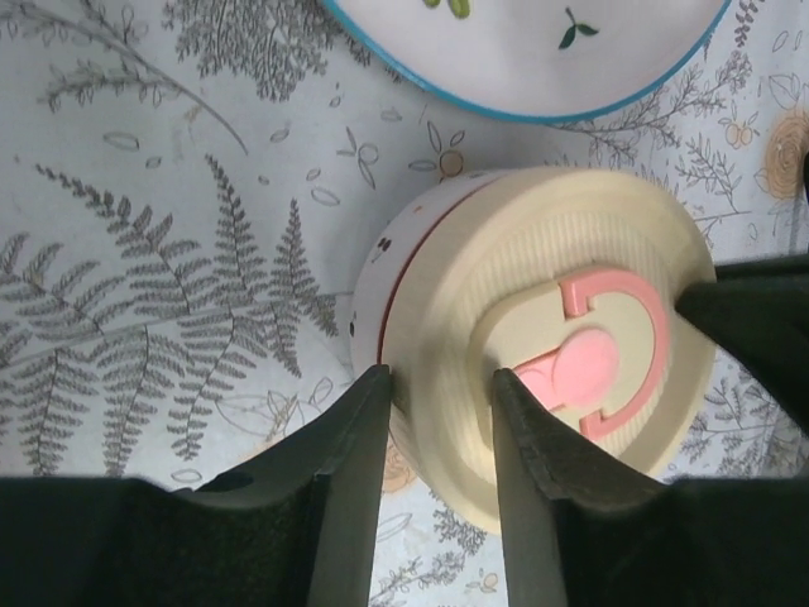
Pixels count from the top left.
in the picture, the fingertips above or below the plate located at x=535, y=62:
below
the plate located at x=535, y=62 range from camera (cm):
19.2
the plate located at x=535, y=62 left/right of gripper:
right
